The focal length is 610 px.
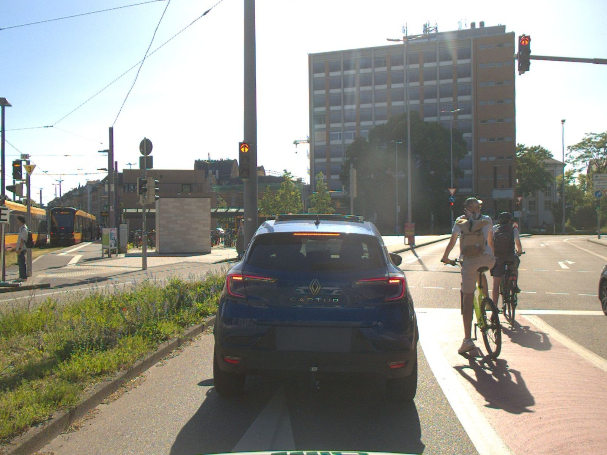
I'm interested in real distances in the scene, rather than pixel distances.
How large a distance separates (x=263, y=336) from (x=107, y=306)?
4572 mm

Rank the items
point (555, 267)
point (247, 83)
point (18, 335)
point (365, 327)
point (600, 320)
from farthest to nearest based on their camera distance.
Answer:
point (555, 267) → point (247, 83) → point (600, 320) → point (18, 335) → point (365, 327)

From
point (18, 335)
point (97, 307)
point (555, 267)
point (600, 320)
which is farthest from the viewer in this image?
point (555, 267)

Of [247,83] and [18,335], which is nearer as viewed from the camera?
[18,335]

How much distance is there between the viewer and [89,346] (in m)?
6.56

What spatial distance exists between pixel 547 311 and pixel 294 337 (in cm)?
756

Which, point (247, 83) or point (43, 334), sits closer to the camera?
point (43, 334)

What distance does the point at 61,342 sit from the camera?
6.40 m

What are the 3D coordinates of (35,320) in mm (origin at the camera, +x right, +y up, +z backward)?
(-3392, -1128, -7672)

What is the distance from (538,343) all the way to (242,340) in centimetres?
484

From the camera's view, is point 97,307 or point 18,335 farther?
point 97,307

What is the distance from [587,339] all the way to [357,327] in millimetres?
4926

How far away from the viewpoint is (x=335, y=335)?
16.4ft

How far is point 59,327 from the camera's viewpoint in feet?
24.8

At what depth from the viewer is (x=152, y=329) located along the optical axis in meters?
7.46

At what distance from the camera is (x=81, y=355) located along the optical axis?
6094 millimetres

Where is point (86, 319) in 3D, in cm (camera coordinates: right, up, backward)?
(-273, -110, -765)

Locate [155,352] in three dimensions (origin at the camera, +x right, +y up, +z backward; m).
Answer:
(-1.64, -1.32, -6.76)

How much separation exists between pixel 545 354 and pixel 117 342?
5.05m

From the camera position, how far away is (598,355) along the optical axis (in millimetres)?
7443

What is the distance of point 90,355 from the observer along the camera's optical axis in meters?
6.05

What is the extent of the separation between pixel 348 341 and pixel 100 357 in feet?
8.57

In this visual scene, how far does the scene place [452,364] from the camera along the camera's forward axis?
684cm
